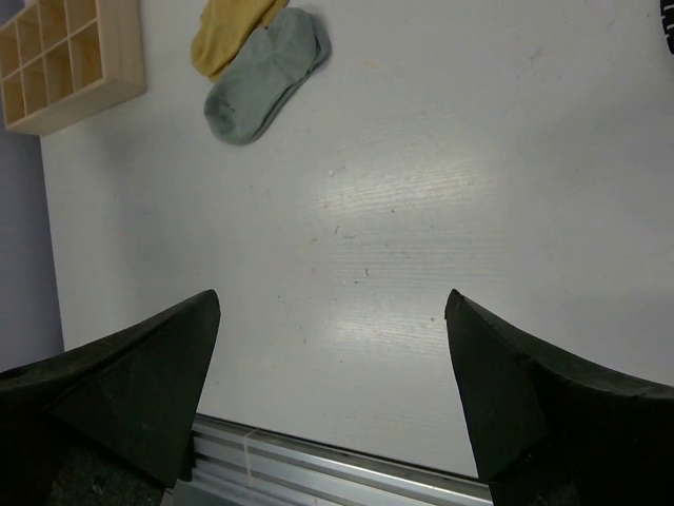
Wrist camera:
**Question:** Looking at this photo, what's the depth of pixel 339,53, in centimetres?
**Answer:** 39.3 centimetres.

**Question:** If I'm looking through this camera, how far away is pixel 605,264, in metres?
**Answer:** 0.292 metres.

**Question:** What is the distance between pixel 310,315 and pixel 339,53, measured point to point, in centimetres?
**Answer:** 26.2 centimetres.

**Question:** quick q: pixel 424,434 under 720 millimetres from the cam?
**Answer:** Yep.

